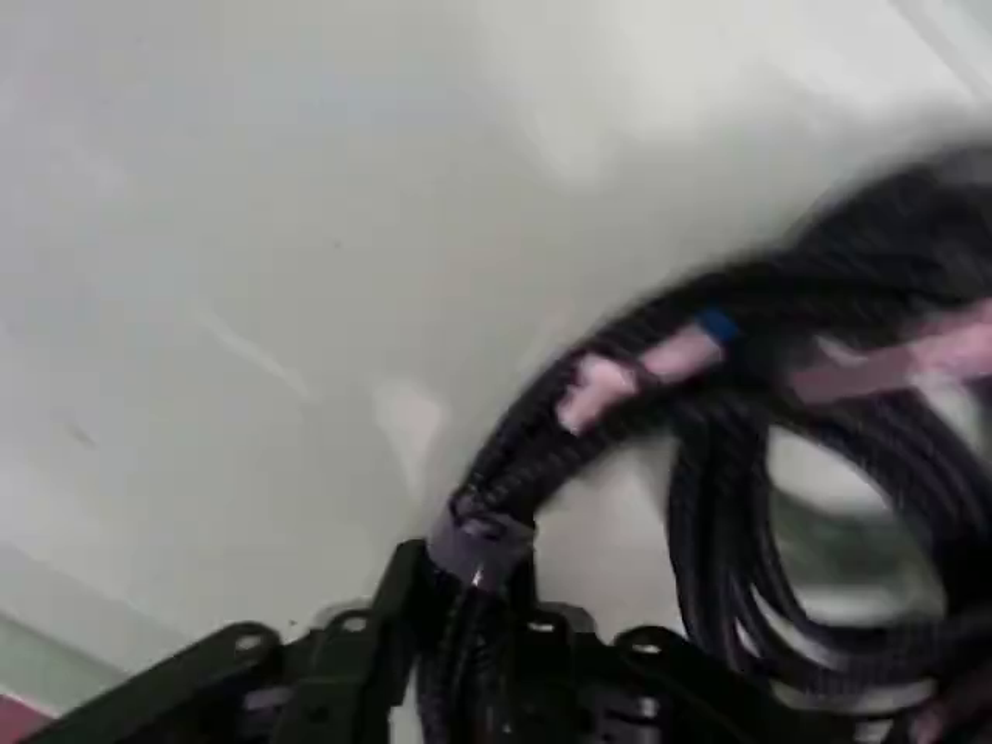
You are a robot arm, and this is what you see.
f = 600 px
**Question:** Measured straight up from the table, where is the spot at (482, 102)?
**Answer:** About 0.0 centimetres

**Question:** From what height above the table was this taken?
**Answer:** About 14.1 centimetres

